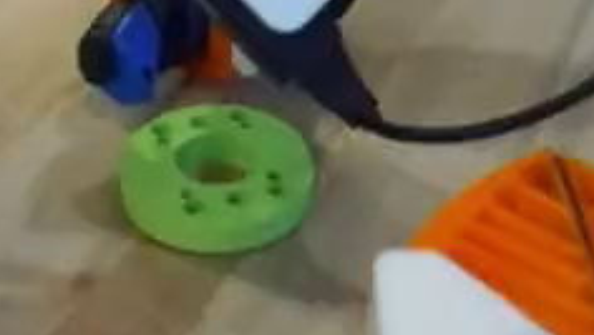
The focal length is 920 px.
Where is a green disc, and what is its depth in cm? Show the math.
Pixel: (217, 170)
Edge pixels: (119, 180), (313, 180)
Apparent size = 313 − 119 = 194 px
Physical size ≈ 8.5 cm
Depth = focal length × physical size / apparent size = 920 × 8.5 / 194 = 40.3 cm
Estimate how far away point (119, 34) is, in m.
0.45
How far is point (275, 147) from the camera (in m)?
0.43
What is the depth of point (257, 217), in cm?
39.0
